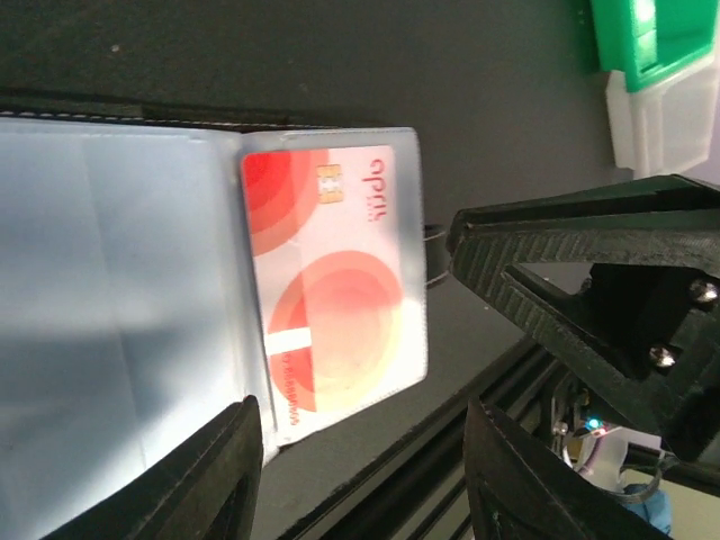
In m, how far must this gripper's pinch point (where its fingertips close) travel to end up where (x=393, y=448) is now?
0.113

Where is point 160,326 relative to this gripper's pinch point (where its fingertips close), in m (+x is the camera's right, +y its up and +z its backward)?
(-0.046, 0.021, -0.003)

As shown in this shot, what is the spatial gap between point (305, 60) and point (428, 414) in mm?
164

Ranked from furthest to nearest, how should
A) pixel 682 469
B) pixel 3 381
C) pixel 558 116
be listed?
pixel 682 469
pixel 558 116
pixel 3 381

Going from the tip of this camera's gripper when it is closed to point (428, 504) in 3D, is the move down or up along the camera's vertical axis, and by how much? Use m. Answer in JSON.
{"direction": "down", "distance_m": 0.082}

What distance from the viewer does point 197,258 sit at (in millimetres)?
104

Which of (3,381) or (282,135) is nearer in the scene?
(3,381)

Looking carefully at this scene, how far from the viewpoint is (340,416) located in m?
0.147

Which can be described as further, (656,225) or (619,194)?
(619,194)

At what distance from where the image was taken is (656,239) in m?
0.111

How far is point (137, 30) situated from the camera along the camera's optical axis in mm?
100

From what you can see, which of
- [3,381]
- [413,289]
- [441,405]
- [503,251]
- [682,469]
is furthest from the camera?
[682,469]

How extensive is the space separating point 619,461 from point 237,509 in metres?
0.724

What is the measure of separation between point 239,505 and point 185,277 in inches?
1.98

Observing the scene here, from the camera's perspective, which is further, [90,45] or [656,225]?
[656,225]

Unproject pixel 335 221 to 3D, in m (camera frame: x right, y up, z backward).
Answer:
(-0.008, 0.016, -0.135)

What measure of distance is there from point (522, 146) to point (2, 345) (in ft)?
0.886

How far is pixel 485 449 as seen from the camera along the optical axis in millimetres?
81

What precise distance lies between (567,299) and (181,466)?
125 mm

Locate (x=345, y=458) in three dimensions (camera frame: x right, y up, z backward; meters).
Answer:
(-0.006, -0.071, -0.169)

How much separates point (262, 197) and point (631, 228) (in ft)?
0.317

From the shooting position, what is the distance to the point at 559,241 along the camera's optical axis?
12.2 centimetres

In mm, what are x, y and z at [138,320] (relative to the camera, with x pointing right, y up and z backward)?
(-48, -10, -95)

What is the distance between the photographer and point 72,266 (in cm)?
8.4

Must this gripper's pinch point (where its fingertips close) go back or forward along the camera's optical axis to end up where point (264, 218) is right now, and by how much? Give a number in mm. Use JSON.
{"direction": "forward", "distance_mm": 22}

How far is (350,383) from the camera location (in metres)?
0.147

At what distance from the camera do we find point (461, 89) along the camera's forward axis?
0.211 m
